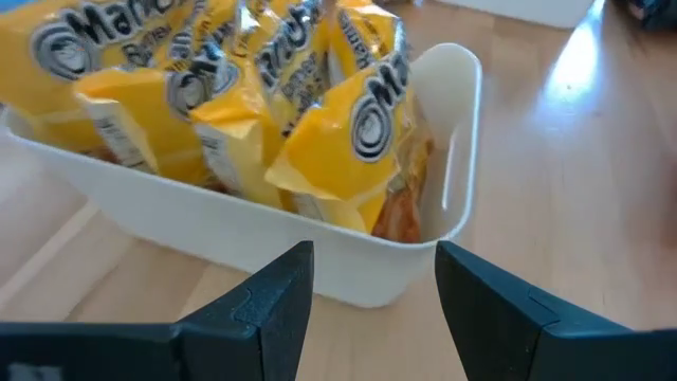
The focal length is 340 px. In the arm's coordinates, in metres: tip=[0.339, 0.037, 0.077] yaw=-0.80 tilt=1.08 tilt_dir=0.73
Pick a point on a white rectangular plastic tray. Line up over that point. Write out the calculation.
White rectangular plastic tray: pixel (234, 232)
Where the gripper would land: (351, 338)
Error right in the picture ≈ -0.054 m
Error up in the picture ≈ 0.025 m
Picture right, in the arm's axes = (cos(yaw), sin(yaw)) = (cos(-0.80), sin(-0.80)) = (0.697, -0.717)
Picture up, in the arm's axes = (-sin(yaw), cos(yaw)) = (0.717, 0.697)
Move = error right · picture right + error up · picture up = -0.054 · (0.697, -0.717) + 0.025 · (0.717, 0.697) = (-0.020, 0.056) m
New position = tip + move = (0.339, 0.037) + (-0.020, 0.056) = (0.319, 0.093) m
Length of the move = √((-0.020)² + 0.056²) = 0.059 m
Lined up already (within 0.02 m)? 0.059 ≥ 0.02, so no
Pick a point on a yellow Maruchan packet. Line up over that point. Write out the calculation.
Yellow Maruchan packet: pixel (67, 37)
Where the gripper would land: (351, 338)
Error right in the picture ≈ -0.120 m
Error up in the picture ≈ 0.075 m
Picture right, in the arm's axes = (cos(yaw), sin(yaw)) = (cos(-0.80), sin(-0.80)) = (0.697, -0.717)
Picture up, in the arm's axes = (-sin(yaw), cos(yaw)) = (0.717, 0.697)
Move = error right · picture right + error up · picture up = -0.120 · (0.697, -0.717) + 0.075 · (0.717, 0.697) = (-0.030, 0.138) m
New position = tip + move = (0.339, 0.037) + (-0.030, 0.138) = (0.309, 0.175) m
Length of the move = √((-0.030)² + 0.138²) = 0.141 m
Lined up already (within 0.02 m)? 0.141 ≥ 0.02, so no
